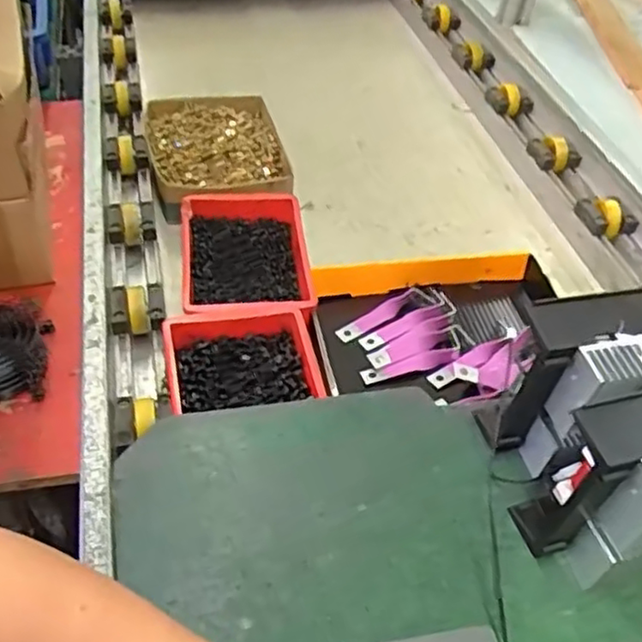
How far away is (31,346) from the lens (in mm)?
556

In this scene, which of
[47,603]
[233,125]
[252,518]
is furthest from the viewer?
[233,125]

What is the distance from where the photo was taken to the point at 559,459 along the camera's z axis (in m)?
0.486

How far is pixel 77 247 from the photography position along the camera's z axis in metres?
0.703

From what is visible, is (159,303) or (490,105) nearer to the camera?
(159,303)

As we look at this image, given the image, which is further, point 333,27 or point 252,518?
point 333,27

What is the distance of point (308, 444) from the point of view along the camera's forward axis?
51.8 cm

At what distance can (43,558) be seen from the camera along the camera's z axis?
12.05 inches

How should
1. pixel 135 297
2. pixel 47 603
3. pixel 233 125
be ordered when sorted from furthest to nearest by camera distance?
1. pixel 233 125
2. pixel 135 297
3. pixel 47 603

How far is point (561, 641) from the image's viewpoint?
1.404ft

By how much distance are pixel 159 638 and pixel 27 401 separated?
1.001 feet

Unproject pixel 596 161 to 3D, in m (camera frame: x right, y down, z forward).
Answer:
(0.365, -0.210, 0.952)

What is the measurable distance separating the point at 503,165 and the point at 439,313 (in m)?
0.329

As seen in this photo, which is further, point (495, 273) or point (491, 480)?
point (495, 273)

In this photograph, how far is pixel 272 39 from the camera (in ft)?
4.057

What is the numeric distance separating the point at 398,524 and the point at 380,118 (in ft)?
2.429

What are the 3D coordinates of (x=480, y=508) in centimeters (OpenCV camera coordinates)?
(11.5, 13.6, 49.1)

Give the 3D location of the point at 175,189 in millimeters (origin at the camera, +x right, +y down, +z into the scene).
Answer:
(-173, -154, 810)

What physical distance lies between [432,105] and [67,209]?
1.963 ft

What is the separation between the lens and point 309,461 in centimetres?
50.8

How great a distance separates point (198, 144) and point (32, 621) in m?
0.700

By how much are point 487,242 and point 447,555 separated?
47.6 centimetres

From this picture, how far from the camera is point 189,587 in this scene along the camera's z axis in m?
0.431
